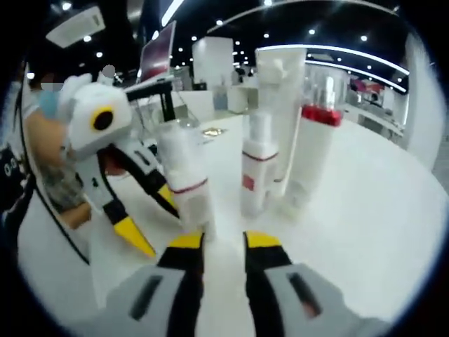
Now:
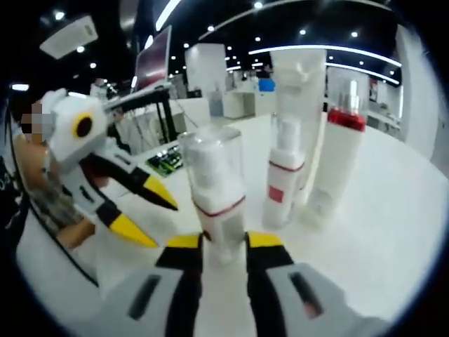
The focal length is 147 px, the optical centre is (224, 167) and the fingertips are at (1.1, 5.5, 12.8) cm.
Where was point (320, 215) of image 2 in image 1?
[295, 206]
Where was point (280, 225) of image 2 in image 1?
[256, 214]
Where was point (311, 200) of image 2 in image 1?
[287, 192]
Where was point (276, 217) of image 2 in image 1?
[252, 205]
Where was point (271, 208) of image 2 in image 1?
[247, 196]
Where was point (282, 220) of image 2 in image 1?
[257, 209]
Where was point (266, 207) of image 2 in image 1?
[242, 196]
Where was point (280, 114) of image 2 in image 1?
[259, 108]
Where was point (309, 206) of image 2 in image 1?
[286, 198]
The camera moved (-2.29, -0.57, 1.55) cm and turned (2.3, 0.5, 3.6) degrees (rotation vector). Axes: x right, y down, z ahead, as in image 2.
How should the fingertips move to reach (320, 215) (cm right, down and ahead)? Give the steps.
Match in image 1: (295, 206)
Lens distortion: too large to triangulate
Depth by eye: about 12.9 cm
Right of the camera: about 10.5 cm
Down from the camera: about 5.2 cm
From the fingertips = (right, down, depth) - fingertips = (10.5, 5.2, 12.9) - (1.1, 5.5, 12.8) = (9.4, -0.3, 0.1) cm
Is that point where the fingertips would close? no
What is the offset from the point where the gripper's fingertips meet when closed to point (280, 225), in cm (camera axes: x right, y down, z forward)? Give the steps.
Match in image 1: (256, 214)
Lens distortion: too large to triangulate
Depth by eye: about 14.2 cm
Right of the camera: about 6.1 cm
Down from the camera: about 6.3 cm
From the fingertips = (right, down, depth) - fingertips = (6.1, 6.3, 14.2) - (1.1, 5.5, 12.8) = (5.0, 0.8, 1.4) cm
Is that point where the fingertips would close? maybe
